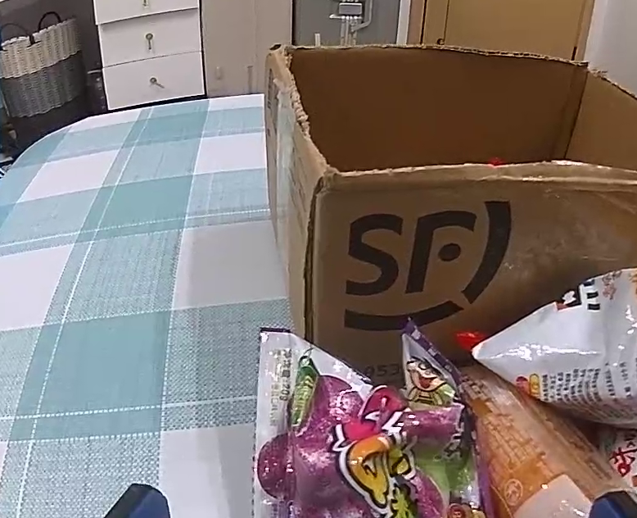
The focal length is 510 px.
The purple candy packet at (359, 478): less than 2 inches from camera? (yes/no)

no

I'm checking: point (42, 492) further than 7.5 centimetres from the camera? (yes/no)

yes

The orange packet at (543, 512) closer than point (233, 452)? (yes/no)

yes

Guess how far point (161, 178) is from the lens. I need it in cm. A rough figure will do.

37 centimetres

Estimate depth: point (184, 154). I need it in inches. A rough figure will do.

16 inches

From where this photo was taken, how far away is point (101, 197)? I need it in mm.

349 millimetres

